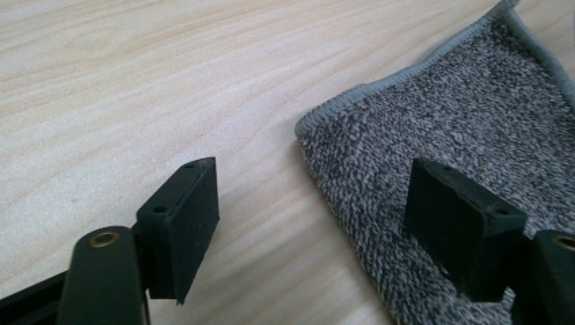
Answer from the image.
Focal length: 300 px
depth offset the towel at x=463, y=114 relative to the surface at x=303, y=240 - 2.6 centimetres
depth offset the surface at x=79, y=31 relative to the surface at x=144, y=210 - 6.5 centimetres
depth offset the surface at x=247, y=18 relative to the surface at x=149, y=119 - 2.7 centimetres
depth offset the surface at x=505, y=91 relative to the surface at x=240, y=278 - 4.3 centimetres
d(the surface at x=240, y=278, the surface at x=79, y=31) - 12.7 centimetres
